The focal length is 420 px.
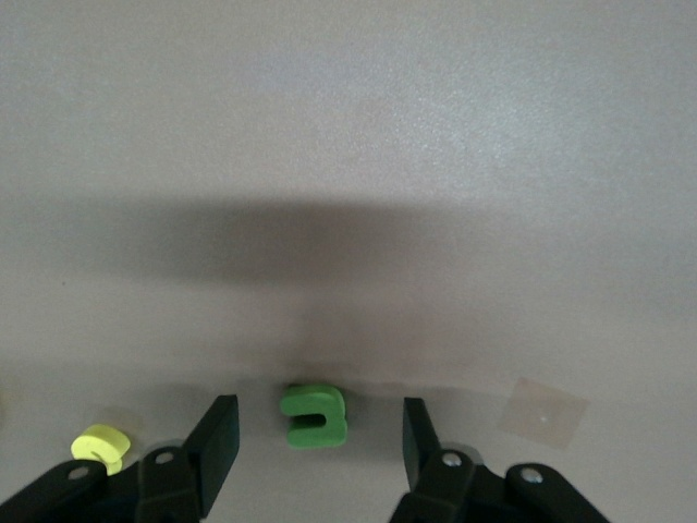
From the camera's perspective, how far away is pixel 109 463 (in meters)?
0.17

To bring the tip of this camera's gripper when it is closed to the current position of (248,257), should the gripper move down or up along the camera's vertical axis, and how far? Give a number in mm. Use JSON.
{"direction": "up", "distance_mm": 62}

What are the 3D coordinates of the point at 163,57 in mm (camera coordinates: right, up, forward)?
(-67, 74, 150)

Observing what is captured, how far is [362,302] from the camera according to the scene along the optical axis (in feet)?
0.53

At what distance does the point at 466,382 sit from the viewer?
166mm

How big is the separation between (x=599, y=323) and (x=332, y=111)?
0.419 ft

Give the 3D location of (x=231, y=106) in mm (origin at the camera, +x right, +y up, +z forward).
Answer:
(-43, 57, 152)

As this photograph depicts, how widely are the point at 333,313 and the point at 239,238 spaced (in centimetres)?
4.6

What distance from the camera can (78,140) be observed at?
157 mm

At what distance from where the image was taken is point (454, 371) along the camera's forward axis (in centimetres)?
16.6

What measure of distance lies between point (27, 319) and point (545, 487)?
195mm

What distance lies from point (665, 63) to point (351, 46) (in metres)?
0.11

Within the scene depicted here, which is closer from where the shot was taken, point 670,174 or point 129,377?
point 670,174

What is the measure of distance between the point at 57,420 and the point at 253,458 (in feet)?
0.28

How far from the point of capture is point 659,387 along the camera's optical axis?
0.16 m

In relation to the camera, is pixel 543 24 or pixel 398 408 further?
pixel 398 408

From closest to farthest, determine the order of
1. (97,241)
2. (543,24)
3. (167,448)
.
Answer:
1. (167,448)
2. (543,24)
3. (97,241)

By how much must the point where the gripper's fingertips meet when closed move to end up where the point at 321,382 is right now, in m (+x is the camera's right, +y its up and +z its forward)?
(-0.001, 0.012, 0.006)

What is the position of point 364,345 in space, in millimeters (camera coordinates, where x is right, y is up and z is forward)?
(5, -33, 166)

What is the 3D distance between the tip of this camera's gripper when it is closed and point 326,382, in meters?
0.01

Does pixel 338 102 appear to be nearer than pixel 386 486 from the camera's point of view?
Yes

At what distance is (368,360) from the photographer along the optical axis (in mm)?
167

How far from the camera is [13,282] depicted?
168mm

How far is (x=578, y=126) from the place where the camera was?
148mm

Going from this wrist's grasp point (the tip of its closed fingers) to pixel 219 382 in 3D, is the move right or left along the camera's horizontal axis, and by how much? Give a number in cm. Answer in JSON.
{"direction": "left", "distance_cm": 4.3}

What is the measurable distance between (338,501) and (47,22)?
21.7 cm

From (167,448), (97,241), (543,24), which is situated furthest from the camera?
(97,241)
